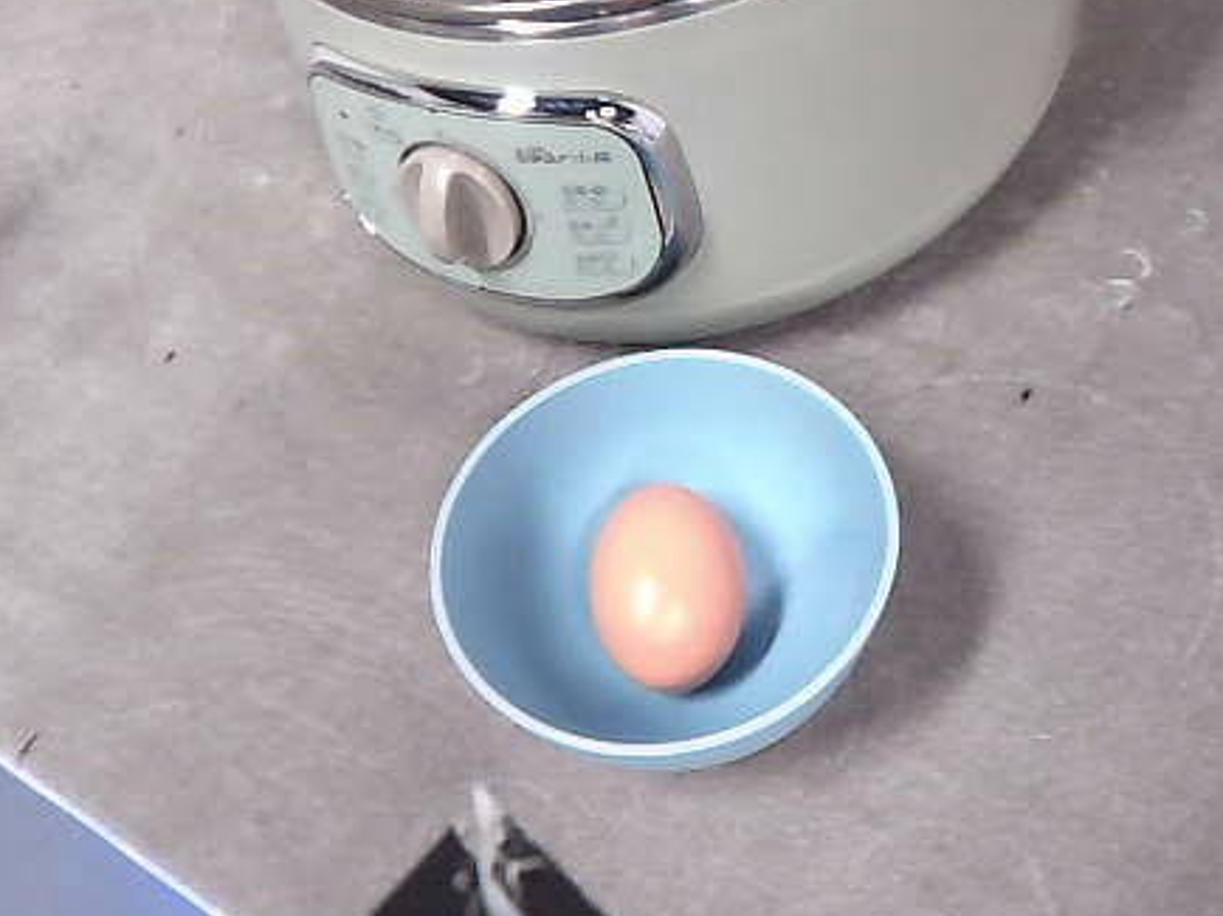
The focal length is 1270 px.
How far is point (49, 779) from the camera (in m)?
0.410
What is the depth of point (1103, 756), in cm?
32.7
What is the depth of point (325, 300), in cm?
47.7
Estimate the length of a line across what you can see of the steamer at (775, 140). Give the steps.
Physical size ≈ 21.0 cm
Edges: (322, 140), (1027, 140)
Size in the image = 1027 - 322 = 705 px
